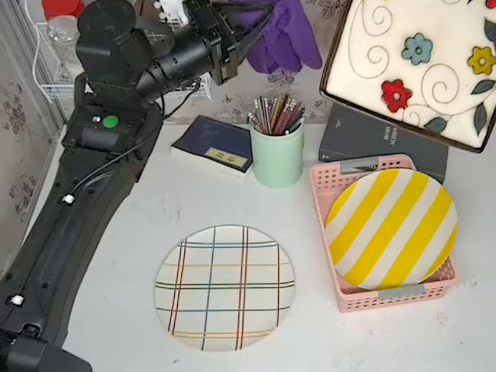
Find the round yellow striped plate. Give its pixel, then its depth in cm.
(384, 230), 98.7 cm
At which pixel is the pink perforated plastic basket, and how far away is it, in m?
(327, 177), 1.059 m
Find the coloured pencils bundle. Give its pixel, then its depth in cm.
(270, 117), 105.7 cm
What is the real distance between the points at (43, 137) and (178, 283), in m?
0.529
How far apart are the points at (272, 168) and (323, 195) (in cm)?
12.0
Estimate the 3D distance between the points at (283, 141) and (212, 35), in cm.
46.4
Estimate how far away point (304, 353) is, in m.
0.887
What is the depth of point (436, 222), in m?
0.946
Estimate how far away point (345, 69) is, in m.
0.567
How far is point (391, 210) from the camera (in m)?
1.010
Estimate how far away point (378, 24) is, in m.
0.572
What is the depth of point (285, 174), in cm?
109.2
